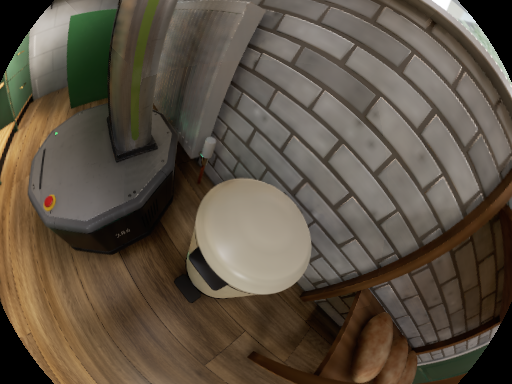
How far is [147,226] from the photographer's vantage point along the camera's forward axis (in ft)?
1.392

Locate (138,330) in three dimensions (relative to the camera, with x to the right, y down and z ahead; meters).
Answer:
(-0.370, 0.436, 0.303)

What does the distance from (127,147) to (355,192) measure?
0.616 m

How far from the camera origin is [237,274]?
0.232m

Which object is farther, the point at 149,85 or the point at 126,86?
the point at 149,85

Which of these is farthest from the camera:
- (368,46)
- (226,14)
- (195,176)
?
(195,176)

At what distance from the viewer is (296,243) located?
0.981 feet

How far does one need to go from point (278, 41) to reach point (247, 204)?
1.471 ft

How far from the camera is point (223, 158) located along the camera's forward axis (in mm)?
667

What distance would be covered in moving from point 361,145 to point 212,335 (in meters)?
0.706

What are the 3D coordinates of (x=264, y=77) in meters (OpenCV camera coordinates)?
(0.025, -0.336, 0.412)

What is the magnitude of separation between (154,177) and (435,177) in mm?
683

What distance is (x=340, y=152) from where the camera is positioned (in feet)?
1.194

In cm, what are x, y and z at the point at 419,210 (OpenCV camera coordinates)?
(39.0, 4.4, 26.3)

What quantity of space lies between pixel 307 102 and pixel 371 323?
63.1 cm

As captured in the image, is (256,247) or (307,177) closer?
(256,247)

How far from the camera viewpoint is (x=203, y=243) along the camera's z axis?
9.70 inches

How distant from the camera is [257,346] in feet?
1.391

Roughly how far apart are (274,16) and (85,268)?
1.002 m

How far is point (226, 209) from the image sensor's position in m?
0.283

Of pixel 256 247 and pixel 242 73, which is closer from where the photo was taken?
pixel 256 247

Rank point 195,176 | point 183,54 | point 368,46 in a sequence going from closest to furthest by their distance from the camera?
point 368,46, point 183,54, point 195,176

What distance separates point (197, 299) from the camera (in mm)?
432
